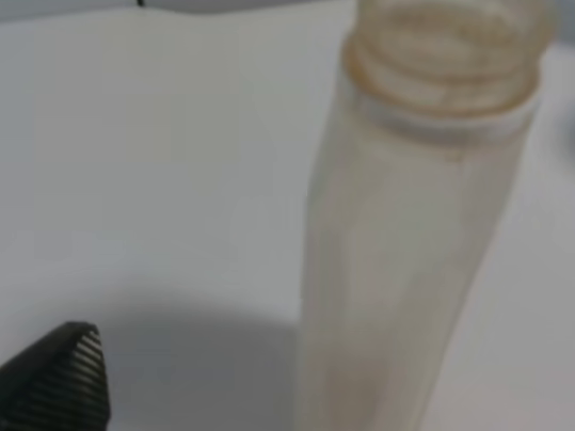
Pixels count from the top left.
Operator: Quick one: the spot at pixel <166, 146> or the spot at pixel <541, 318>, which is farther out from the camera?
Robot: The spot at pixel <166, 146>.
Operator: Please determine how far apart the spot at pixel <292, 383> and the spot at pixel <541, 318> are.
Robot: Approx. 10.9 centimetres.
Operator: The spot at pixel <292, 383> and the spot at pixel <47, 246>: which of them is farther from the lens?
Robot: The spot at pixel <47, 246>.
